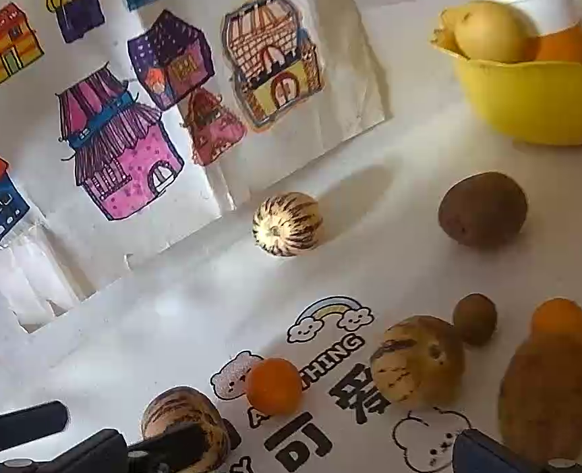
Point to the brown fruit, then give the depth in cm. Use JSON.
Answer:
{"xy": [551, 395], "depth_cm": 18.9}

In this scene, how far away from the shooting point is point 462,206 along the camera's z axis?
323mm

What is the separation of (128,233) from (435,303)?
234 millimetres

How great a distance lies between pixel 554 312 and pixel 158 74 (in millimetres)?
303

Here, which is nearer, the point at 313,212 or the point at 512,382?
the point at 512,382

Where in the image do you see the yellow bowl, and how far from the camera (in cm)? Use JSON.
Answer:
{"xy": [547, 104], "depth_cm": 35.7}

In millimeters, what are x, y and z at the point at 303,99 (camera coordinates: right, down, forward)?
(11, -118, 424)

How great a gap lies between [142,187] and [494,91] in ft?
0.95

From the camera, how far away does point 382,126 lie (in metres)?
0.49

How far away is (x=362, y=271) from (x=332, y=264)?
0.03m

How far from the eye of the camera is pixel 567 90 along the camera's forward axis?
337 millimetres

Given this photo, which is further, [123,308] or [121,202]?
[123,308]

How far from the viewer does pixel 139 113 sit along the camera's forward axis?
35.6 cm

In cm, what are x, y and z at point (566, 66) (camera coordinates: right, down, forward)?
(19.6, -12.9, 31.1)

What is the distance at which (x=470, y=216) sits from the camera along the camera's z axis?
0.32 m

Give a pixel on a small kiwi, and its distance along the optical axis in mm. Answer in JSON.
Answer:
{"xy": [475, 318], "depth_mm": 270}

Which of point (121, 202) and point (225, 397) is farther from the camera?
point (121, 202)

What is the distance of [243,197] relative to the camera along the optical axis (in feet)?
1.38

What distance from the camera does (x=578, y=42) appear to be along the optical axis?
35.4 cm

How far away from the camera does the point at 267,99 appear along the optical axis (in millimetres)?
404
